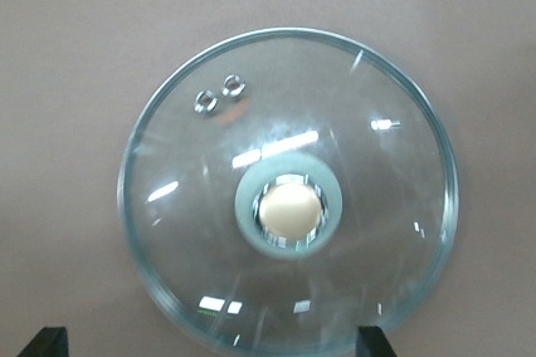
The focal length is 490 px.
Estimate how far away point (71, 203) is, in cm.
35.8
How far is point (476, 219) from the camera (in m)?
0.352
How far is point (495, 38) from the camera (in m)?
0.344
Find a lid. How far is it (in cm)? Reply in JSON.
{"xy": [286, 210], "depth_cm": 31.3}
